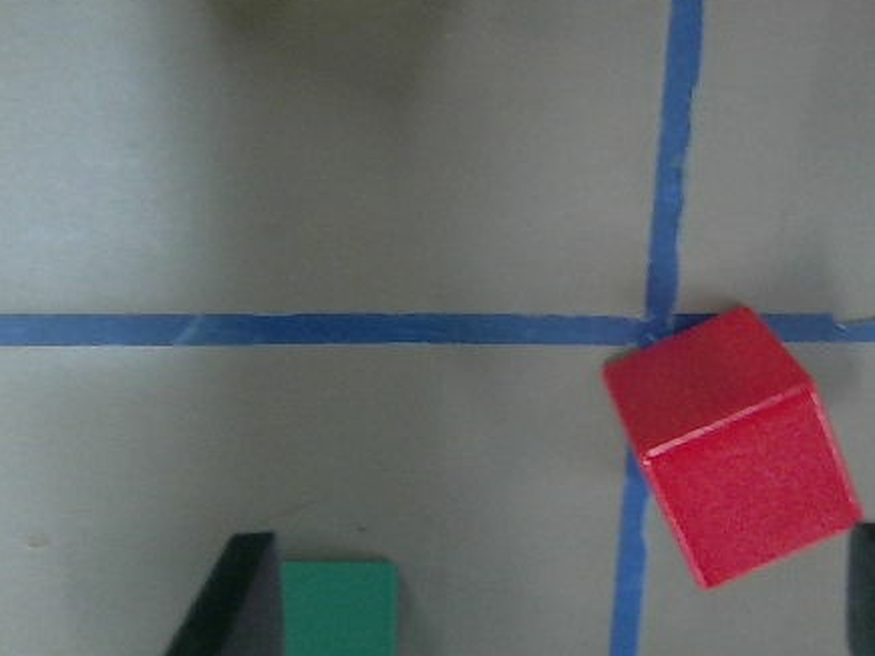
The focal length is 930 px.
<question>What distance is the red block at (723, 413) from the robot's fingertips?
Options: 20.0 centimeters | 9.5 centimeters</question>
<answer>9.5 centimeters</answer>
